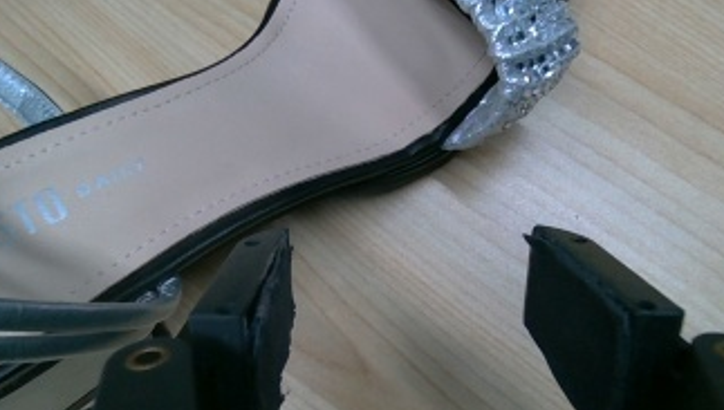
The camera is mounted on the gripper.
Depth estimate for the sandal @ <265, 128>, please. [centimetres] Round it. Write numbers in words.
thirteen centimetres
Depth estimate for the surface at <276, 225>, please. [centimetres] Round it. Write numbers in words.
fifteen centimetres
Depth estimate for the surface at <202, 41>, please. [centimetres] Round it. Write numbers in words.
seventeen centimetres
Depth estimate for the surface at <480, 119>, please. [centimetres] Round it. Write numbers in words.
fourteen centimetres
